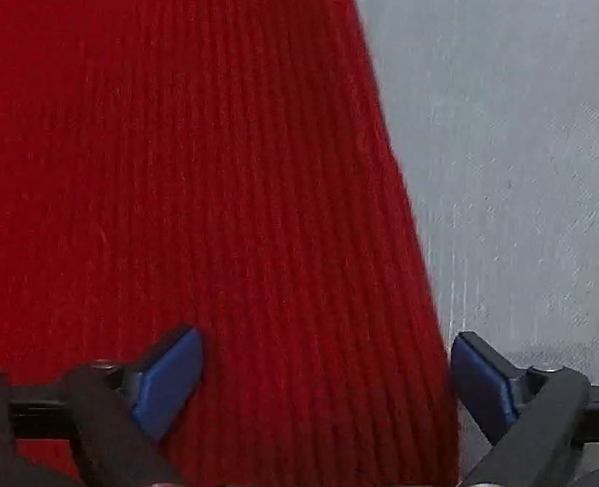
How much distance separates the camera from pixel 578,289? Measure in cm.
~14.9cm

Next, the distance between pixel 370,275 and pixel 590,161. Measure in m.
~0.084m

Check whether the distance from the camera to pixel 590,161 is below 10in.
yes

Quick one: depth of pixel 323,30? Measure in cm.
~16.4cm

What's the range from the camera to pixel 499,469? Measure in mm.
~64mm

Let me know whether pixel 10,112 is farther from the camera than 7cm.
yes

